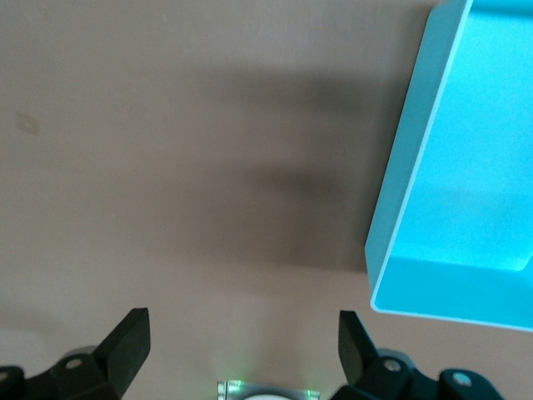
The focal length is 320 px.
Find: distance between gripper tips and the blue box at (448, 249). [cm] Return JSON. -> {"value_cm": 37.5}
